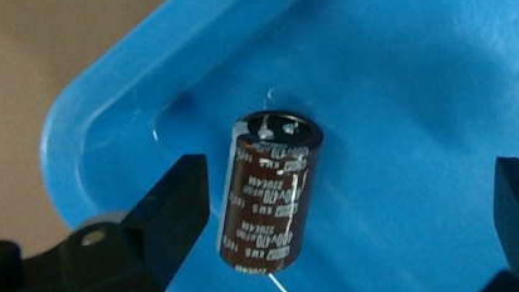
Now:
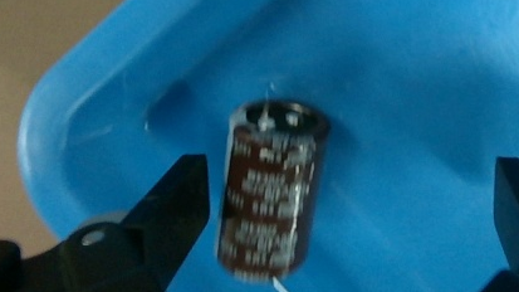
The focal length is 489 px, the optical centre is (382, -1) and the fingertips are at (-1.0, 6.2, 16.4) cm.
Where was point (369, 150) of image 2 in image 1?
[359, 155]
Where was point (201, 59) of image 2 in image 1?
[206, 72]
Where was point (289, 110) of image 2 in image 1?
[286, 121]
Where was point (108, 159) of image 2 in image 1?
[120, 162]
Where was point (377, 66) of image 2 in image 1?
[368, 79]
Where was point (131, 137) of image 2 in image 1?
[140, 143]
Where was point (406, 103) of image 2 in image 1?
[394, 113]
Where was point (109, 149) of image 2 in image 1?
[121, 153]
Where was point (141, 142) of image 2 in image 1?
[149, 147]
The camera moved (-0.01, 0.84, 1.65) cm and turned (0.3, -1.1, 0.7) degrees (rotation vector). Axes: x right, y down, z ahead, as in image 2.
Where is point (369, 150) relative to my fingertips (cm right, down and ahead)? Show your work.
In image 1: (359, 155)
Lens distortion: small
With the camera's turn undone = (359, 155) rotated by (-0.3, 1.1, -0.7) degrees = (370, 158)
Parallax in y = 158 − 150 = 8 px, too small to triangulate
Depth by eye ≈ 16.3 cm
Right of the camera = (x − centre x) × depth / focal length = (369 − 382) × 16.3 / 489 = -0.4 cm
Down from the camera = (y − centre y) × depth / focal length = (150 − (-1)) × 16.3 / 489 = 5.0 cm
From the fingertips = (right, down, depth) − fingertips = (-0.4, 5.0, 16.3) − (-1.0, 6.2, 16.4) = (0.6, -1.2, -0.1) cm
Between the fingers? maybe
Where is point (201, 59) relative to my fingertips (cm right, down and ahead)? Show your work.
In image 1: (206, 72)
Lens distortion: small
With the camera's turn undone = (206, 72) rotated by (-0.3, 1.1, -0.7) degrees = (217, 76)
Parallax in y = 76 − 59 = 17 px
Pixels from centre = 76 − (-1) = 77 px
Depth = (focal length × move down − pixels from centre × move ahead) / parallax = (489 × 0.84 − 77 × 1.65) / 17 = (410.76 − 127.05) / 17 = 283.71 / 17 = 16.7 cm
Right of the camera = (x − centre x) × depth / focal length = (201 − 382) × 16.7 / 489 = -6.2 cm
Down from the camera = (y − centre y) × depth / focal length = (59 − (-1)) × 16.7 / 489 = 2.0 cm
From the fingertips = (right, down, depth) − fingertips = (-6.2, 2.0, 16.7) − (-1.0, 6.2, 16.4) = (-5.2, -4.2, 0.3) cm
Between the fingers? no
